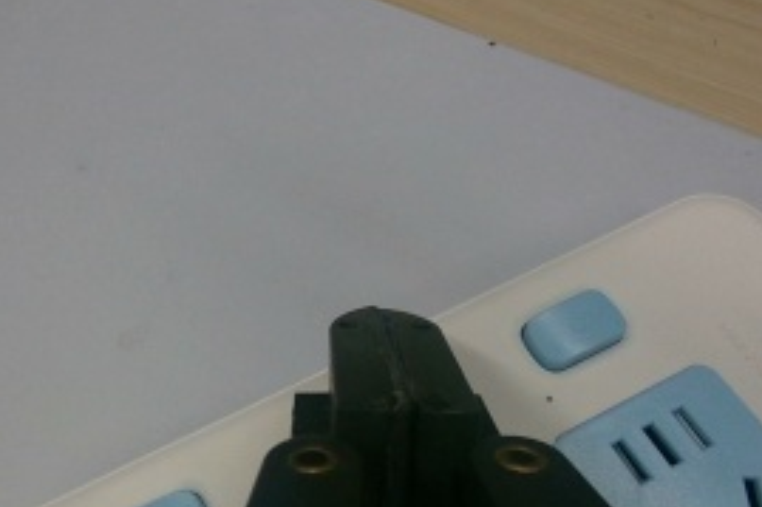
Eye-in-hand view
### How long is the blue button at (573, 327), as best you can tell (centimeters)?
~2 centimeters

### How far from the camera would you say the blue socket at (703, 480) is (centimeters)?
~10 centimeters

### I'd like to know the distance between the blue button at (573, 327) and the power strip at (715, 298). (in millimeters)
~29 millimeters

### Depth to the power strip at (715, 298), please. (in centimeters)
~12 centimeters

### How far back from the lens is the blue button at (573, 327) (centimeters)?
~11 centimeters

